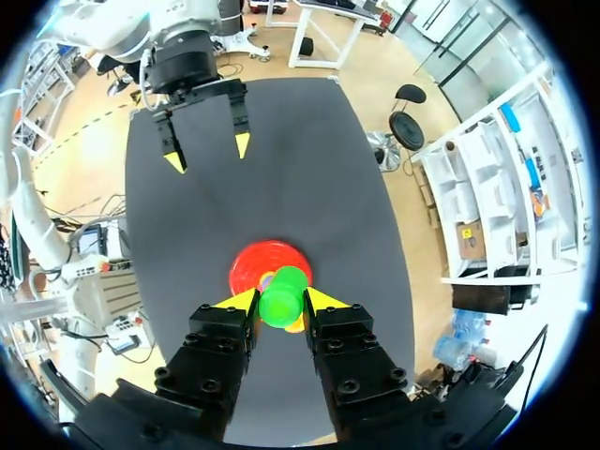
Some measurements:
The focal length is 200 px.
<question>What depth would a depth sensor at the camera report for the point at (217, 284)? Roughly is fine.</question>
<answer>Roughly 39 centimetres from the viewpoint.</answer>
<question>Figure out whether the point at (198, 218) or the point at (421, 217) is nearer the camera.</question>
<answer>It looks like the point at (198, 218) is nearer.</answer>
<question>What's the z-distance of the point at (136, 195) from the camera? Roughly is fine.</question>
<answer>Its depth is about 38 centimetres.</answer>
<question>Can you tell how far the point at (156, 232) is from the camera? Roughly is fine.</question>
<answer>About 38 centimetres.</answer>
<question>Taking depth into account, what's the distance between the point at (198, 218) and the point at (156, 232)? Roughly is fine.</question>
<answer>roughly 11 centimetres</answer>
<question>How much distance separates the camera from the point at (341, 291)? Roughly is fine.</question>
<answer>Estimated at 43 centimetres.</answer>
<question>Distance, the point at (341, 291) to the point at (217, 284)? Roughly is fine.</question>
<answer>I get 28 centimetres.</answer>
